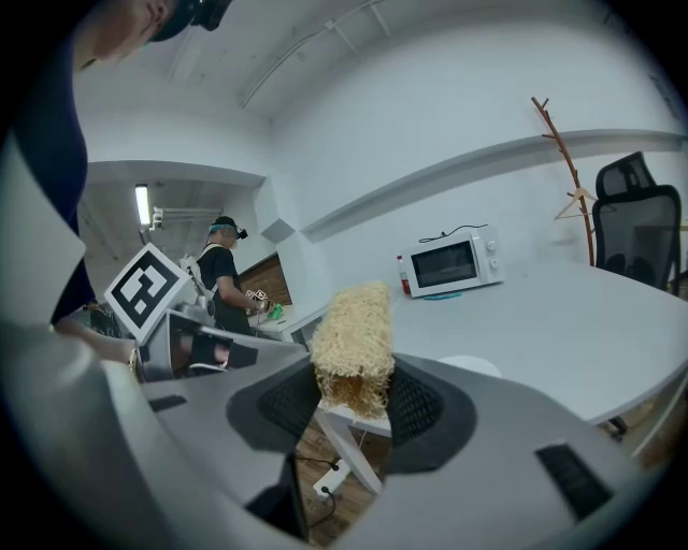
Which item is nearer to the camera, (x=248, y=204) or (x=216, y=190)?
(x=248, y=204)

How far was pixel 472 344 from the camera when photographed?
303 mm

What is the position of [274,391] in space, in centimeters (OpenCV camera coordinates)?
(-3.4, 5.4, 6.1)

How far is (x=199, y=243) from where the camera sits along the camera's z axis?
2.772 metres

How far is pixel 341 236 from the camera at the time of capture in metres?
1.466

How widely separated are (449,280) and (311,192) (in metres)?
1.358

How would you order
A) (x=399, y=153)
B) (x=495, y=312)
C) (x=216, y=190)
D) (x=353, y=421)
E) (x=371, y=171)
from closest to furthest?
1. (x=353, y=421)
2. (x=495, y=312)
3. (x=399, y=153)
4. (x=371, y=171)
5. (x=216, y=190)

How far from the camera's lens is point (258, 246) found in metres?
2.059

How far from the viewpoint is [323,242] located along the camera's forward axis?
1.586m

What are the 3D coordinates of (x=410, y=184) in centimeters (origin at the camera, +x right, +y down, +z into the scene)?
(45.2, -66.8, 107.9)

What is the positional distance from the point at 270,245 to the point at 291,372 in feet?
6.937

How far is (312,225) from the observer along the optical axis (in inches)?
58.89

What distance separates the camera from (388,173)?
1.029 meters

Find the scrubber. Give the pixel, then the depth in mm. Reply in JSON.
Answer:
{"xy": [352, 347], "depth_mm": 95}

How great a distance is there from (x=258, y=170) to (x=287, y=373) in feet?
6.325

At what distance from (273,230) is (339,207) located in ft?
2.465

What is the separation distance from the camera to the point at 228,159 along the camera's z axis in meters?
1.116

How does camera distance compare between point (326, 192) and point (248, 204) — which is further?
point (248, 204)
